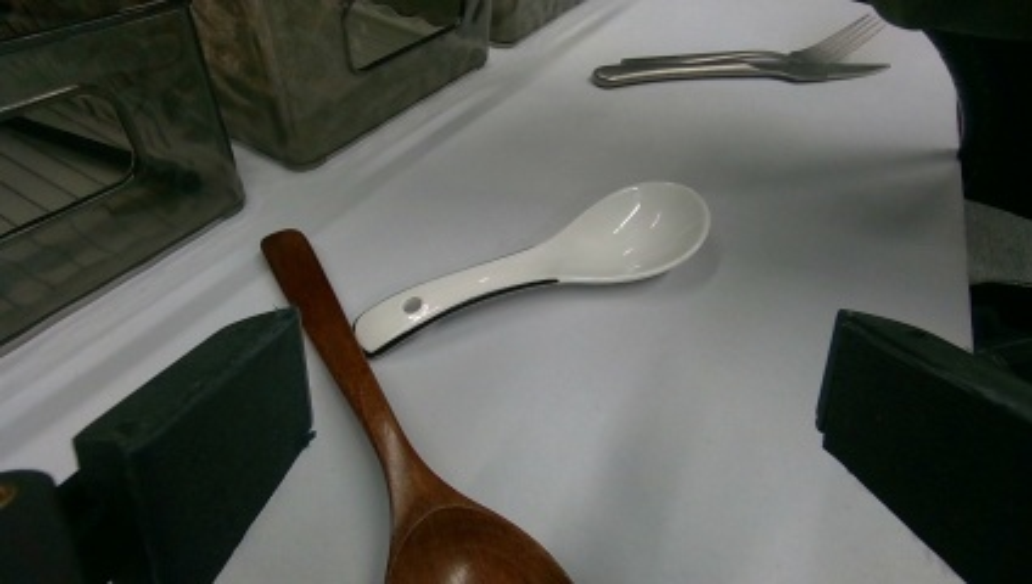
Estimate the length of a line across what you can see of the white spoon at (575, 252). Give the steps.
Real size ≈ 13.3 cm
Opposite edges: (356, 326), (707, 209)
Size in pixels = √((707 - 356)² + (326 - 209)²) = 370 px
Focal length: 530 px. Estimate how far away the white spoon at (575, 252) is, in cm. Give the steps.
Distance = focal length · real size / size in pixels = 530 · 13.3 / 370 = 19.1 cm
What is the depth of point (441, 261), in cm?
19.8
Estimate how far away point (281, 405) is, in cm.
7.9
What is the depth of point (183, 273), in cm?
18.1
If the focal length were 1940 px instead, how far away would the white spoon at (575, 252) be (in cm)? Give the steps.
Distance = focal length · real size / size in pixels = 1940 · 13.3 / 370 = 69.7 cm
